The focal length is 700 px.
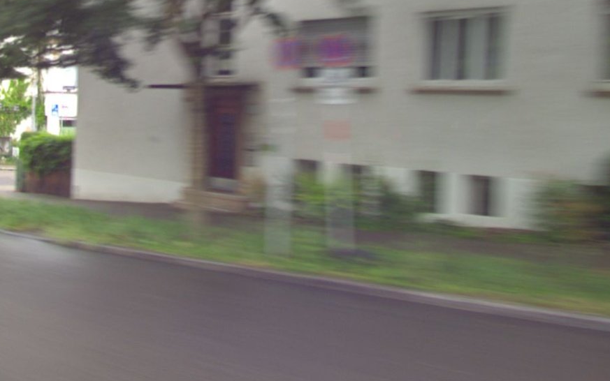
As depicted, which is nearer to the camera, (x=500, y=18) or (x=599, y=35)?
(x=599, y=35)

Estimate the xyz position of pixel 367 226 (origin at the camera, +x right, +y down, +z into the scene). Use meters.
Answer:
(0.99, 0.58, 12.57)

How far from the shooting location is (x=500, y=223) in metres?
12.3

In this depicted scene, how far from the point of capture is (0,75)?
14.9 metres

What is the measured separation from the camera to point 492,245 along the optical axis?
34.6 feet

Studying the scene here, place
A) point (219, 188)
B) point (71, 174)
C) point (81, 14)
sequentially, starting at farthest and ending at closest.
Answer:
point (71, 174) > point (219, 188) > point (81, 14)

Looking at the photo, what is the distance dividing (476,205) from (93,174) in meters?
9.71

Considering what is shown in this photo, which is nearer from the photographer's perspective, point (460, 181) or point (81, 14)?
point (81, 14)

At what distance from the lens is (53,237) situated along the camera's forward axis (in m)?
10.9

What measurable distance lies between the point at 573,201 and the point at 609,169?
2.07 ft

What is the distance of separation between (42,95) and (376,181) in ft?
104

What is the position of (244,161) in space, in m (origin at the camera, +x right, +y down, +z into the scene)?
(-1.30, -0.60, 14.98)

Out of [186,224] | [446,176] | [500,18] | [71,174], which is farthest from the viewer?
[71,174]

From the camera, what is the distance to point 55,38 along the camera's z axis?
38.0ft

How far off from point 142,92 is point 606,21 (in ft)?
32.0

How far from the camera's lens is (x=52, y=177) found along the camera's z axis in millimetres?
19029

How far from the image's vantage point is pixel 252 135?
48.5 ft

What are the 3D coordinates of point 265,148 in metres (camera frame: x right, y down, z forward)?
(-0.85, -0.84, 14.68)

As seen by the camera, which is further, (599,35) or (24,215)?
(24,215)

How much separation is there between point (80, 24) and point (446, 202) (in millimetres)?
6913

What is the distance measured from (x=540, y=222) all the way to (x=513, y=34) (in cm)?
291

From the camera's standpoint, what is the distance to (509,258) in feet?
29.4

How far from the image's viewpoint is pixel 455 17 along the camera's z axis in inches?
492
